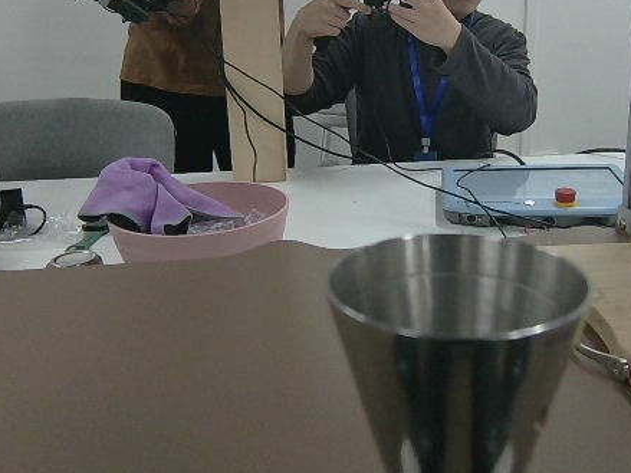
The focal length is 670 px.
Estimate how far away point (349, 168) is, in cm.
128.9
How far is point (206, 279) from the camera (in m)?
0.545
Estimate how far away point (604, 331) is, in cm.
43.6
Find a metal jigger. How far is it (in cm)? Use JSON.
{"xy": [503, 299], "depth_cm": 16.6}
